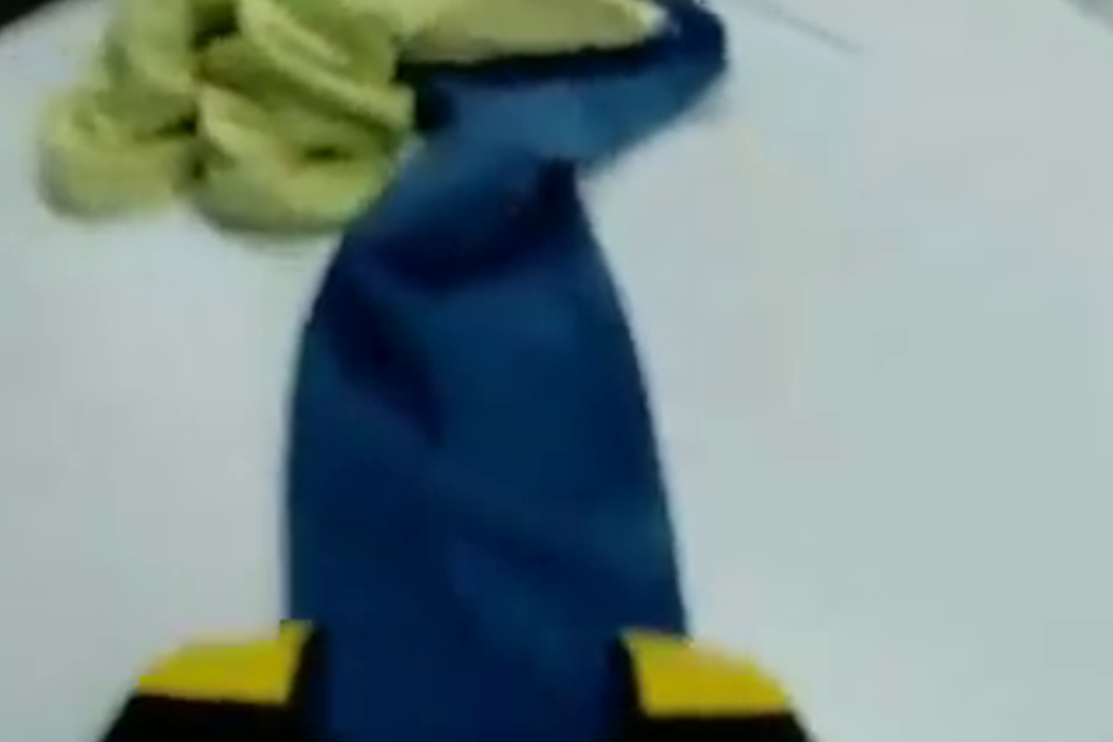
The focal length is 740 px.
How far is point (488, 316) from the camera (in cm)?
20.5
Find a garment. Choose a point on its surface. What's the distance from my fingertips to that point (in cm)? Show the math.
Where the fingertips would meet: pixel (511, 596), depth: about 12.8 cm
Garment: pixel (477, 505), depth: about 16.7 cm
Forward = object depth - fingertip depth = 16.7 - 12.8 = 3.9 cm
Right of the fingertips: about -0.5 cm
Down from the fingertips: about -0.7 cm
Distance = sqrt(forward^2 + right^2 + down^2) = sqrt(3.9^2 + (-0.5)^2 + (-0.7)^2) = 4.0 cm
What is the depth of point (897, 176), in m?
0.288
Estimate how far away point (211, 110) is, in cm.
22.9
